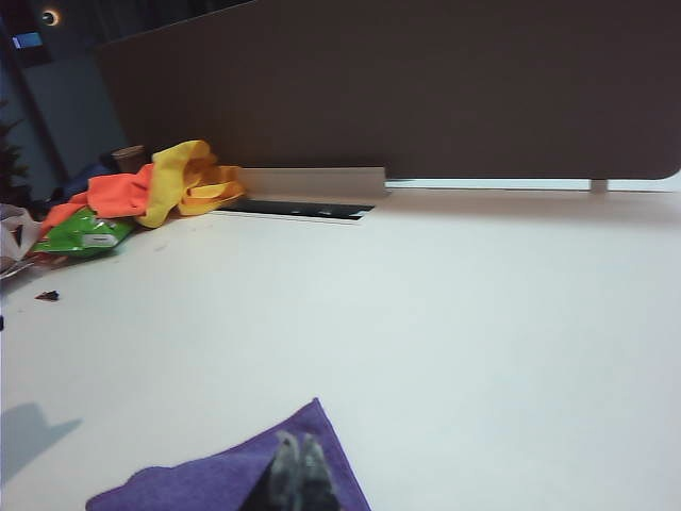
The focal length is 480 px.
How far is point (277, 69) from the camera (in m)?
0.852
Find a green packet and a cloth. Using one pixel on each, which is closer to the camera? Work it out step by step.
Green packet: pixel (80, 235), depth ~ 84.1 cm
Cloth: pixel (214, 480), depth ~ 32.8 cm
Depths: 32.8 < 84.1
Closer: cloth
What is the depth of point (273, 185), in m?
0.966
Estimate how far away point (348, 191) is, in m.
0.871
